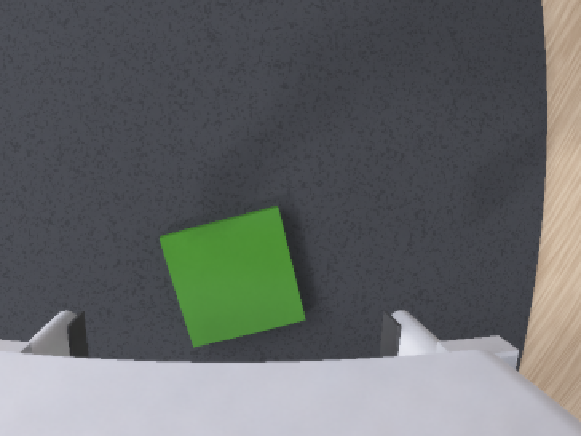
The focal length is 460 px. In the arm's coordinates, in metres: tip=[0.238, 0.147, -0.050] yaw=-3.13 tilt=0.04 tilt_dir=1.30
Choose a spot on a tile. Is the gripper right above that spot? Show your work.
Tile: at (233, 277)
Going straight down, the gripper lands at: (234, 304)
Error right in the picture ≈ -0.001 m
Error up in the picture ≈ 0.013 m
Picture right, in the arm's axes = (cos(yaw), sin(yaw)) = (cos(-3.13), sin(-3.13)) = (-1.000, -0.012)
Picture up, in the arm's axes = (-sin(yaw), cos(yaw)) = (0.012, -1.000)
Move = error right · picture right + error up · picture up = -0.001 · (-1.000, -0.012) + 0.013 · (0.012, -1.000) = (0.001, -0.013) m
Goal = tip + move = (0.238, 0.147) + (0.001, -0.013) = (0.239, 0.134) m
Length of the move = √(0.001² + (-0.013)²) = 0.013 m
Lined up (within 0.02 m)? 0.013 < 0.02, so yes
